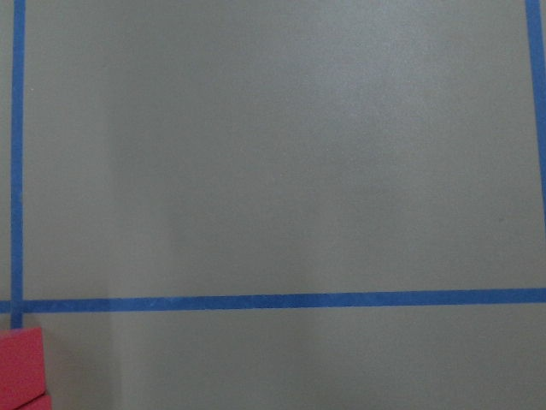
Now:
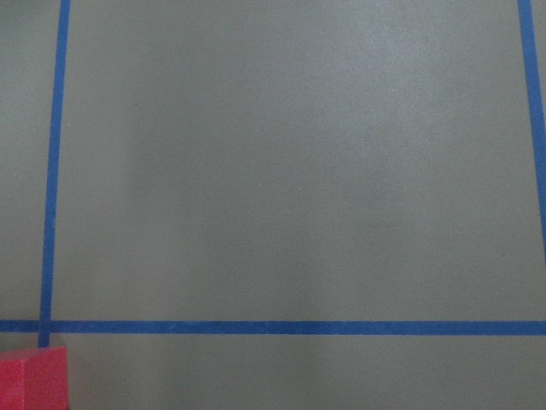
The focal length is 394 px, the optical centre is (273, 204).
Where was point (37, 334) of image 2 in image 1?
[9, 314]
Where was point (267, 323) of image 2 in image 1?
[252, 298]
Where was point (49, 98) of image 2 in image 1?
[9, 61]
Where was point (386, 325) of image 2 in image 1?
[378, 296]
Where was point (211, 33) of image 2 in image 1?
out of view
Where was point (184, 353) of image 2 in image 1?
[166, 331]
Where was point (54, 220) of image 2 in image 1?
[21, 194]
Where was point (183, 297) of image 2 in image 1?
[163, 272]
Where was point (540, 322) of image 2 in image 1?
[538, 289]
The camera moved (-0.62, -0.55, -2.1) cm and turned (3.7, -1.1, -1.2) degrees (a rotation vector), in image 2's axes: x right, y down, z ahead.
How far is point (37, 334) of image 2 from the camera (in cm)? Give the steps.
In image 1: (9, 314)
Lens distortion: small
With the camera's turn undone = (9, 314) rotated by (-3.7, 1.1, 1.2) degrees = (12, 335)
Disparity in x = 12 - 37 = -25 px
Pixels from centre = 12 - 273 = -261 px
Depth = (focal length * move right - pixels from centre * move ahead) / disparity = (394 * (-0.62) - (-261) * (-2.1)) / (-25) = (-244.28 - 548.1) / (-25) = -792.38 / (-25) = 31.7 cm
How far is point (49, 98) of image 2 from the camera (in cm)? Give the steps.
In image 1: (9, 61)
Lens distortion: small
With the camera's turn undone = (9, 61) rotated by (-3.7, 1.1, 1.2) degrees = (28, 86)
Disparity in x = 28 - 49 = -21 px
Pixels from centre = 28 - 273 = -245 px
Depth = (focal length * move right - pixels from centre * move ahead) / disparity = (394 * (-0.62) - (-245) * (-2.1)) / (-21) = (-244.28 - 514.5) / (-21) = -758.78 / (-21) = 36.1 cm
